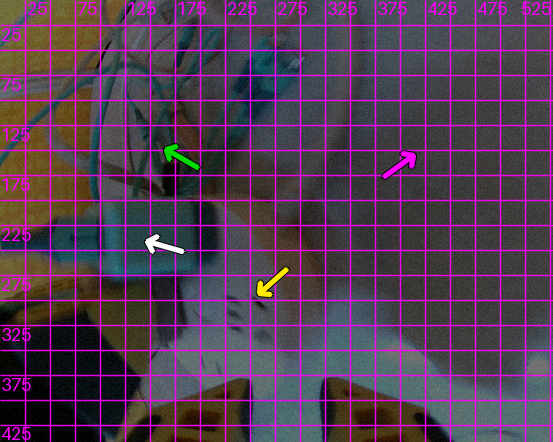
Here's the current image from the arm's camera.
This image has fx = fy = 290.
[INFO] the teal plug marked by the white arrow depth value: 3.5 in
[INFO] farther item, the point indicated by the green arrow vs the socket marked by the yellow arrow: The point indicated by the green arrow
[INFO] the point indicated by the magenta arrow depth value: 3.3 in
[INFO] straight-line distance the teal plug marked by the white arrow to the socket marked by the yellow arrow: 1.7 in
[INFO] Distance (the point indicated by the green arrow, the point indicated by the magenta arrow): 6.9 in
